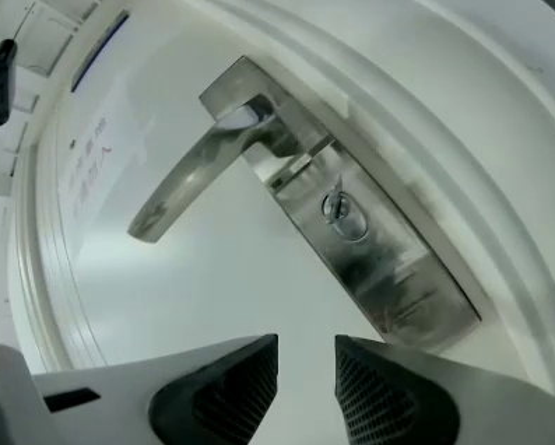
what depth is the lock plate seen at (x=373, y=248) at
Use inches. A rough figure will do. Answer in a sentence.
Relative to the camera, the lock plate seen at (x=373, y=248) sits at a depth of 5 inches.

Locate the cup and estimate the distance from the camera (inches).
I can't see the cup here.

